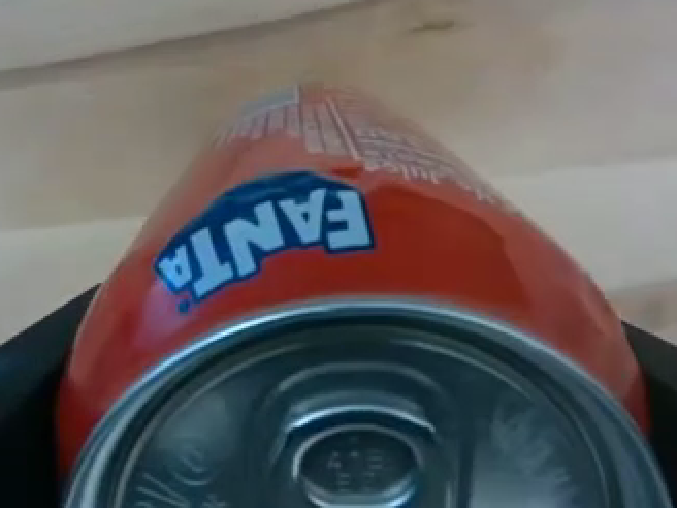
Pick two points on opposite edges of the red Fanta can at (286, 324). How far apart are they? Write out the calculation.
Actual span ≈ 5.8 cm
Edge pixels: (83, 324), (620, 324)
Span in the image = 620 − 83 = 537 px
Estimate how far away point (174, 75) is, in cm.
19.1
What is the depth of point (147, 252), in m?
0.07
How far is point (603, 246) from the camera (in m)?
0.20
